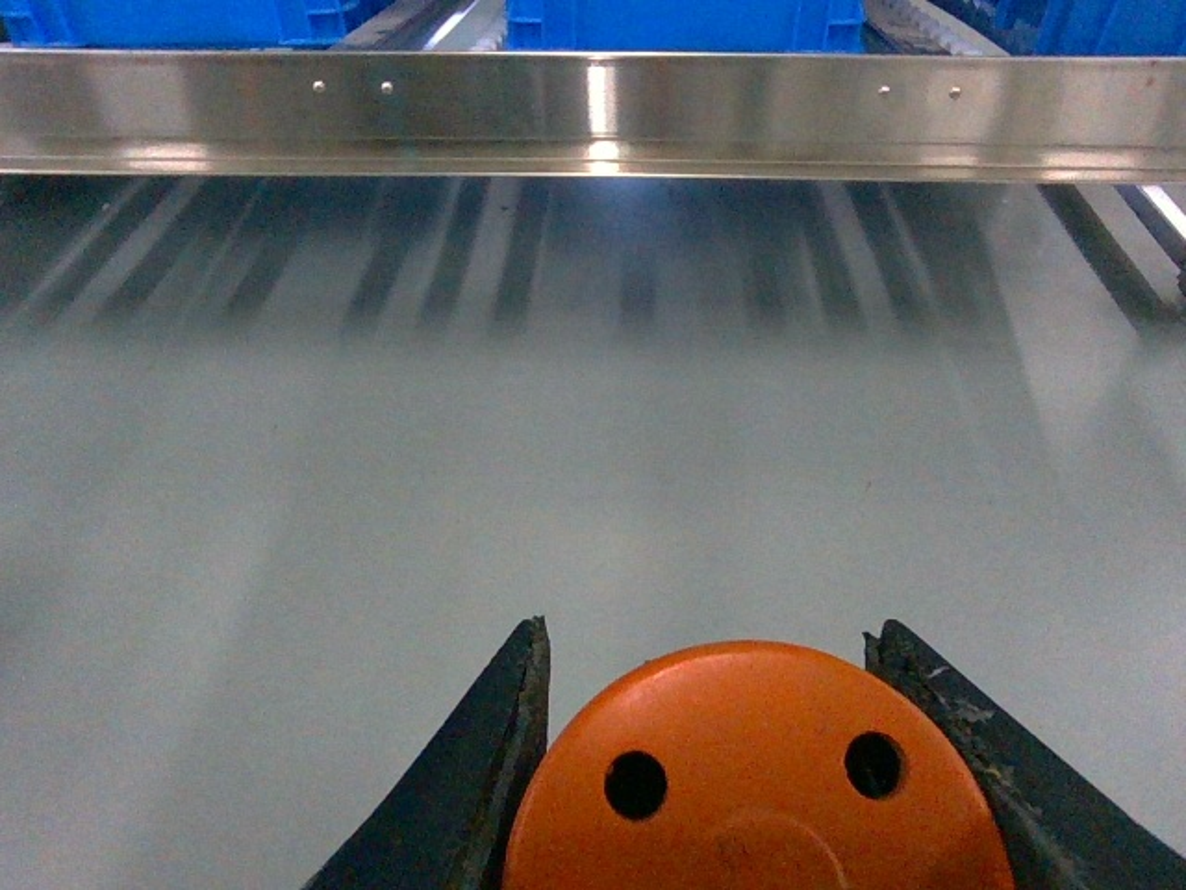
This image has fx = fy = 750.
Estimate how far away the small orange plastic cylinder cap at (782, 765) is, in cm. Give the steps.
Actual span ≈ 4.0 cm
Endpoints: (542, 765), (964, 765)
Span in pixels = 964 − 542 = 422 px
Distance from the camera = focal length × actual span ÷ span in pixels = 750 × 4.0 ÷ 422 = 7.1 cm
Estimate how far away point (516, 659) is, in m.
0.085
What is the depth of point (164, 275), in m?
1.051
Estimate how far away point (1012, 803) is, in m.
0.066
